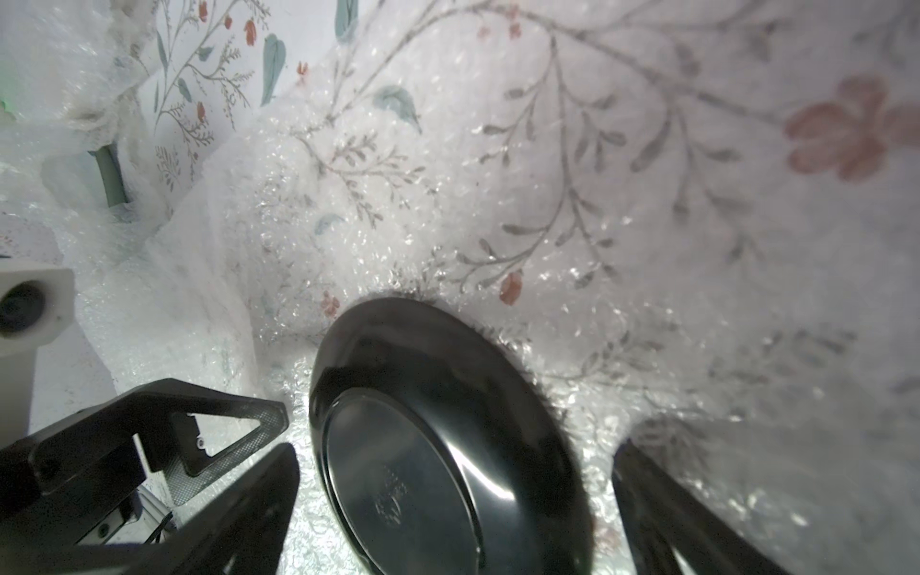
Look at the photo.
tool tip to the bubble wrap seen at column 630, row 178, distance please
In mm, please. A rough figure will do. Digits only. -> 89
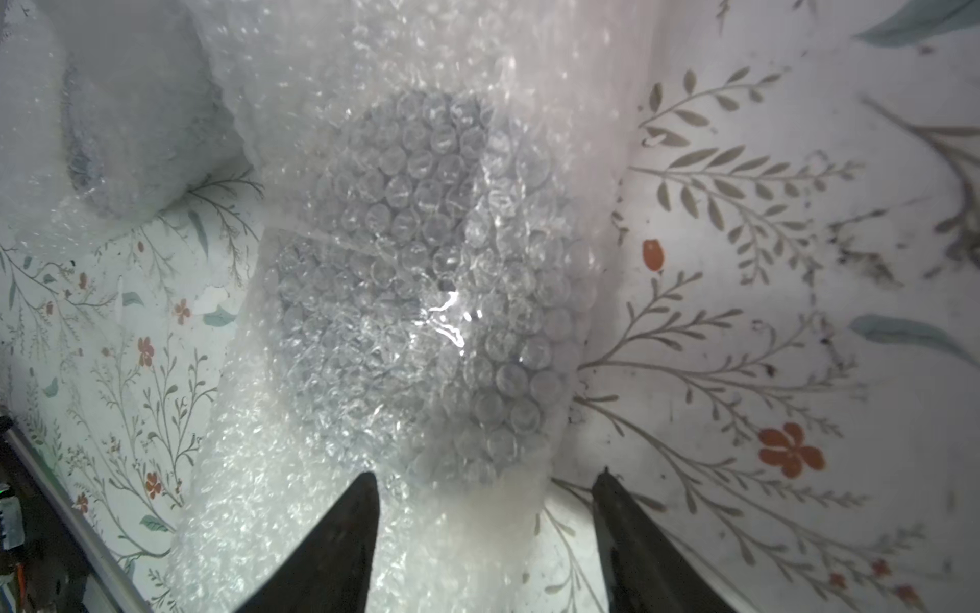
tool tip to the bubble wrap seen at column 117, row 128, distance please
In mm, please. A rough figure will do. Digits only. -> 210
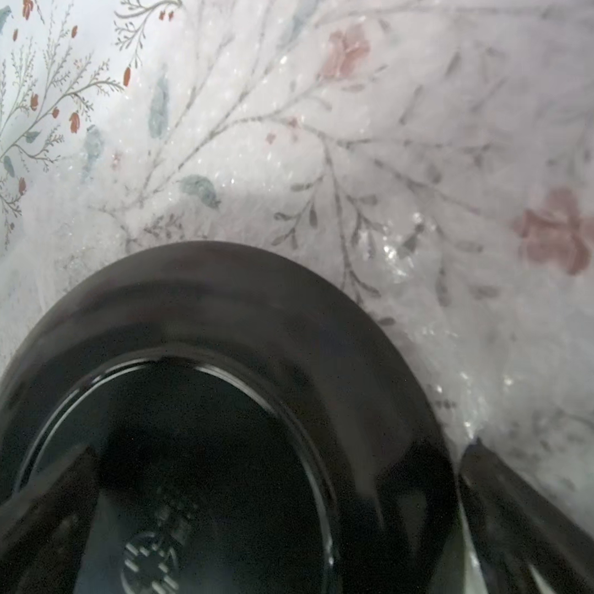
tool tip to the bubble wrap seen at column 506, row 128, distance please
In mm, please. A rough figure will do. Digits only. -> 98
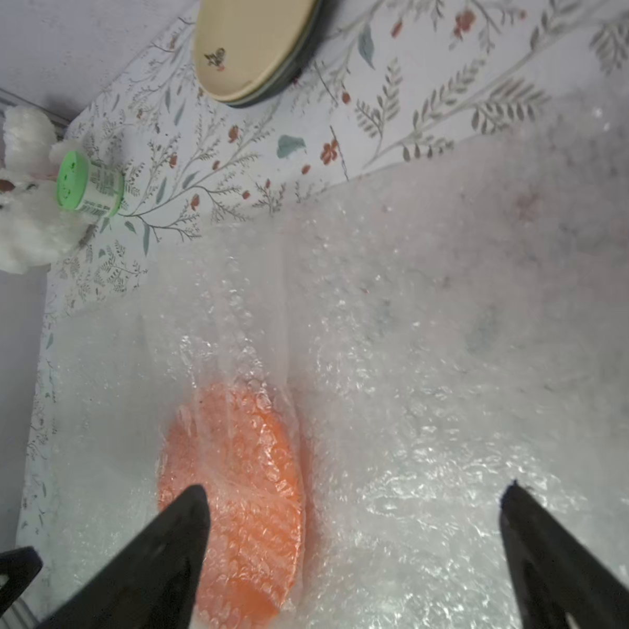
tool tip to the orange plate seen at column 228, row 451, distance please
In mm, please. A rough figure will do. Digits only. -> 199
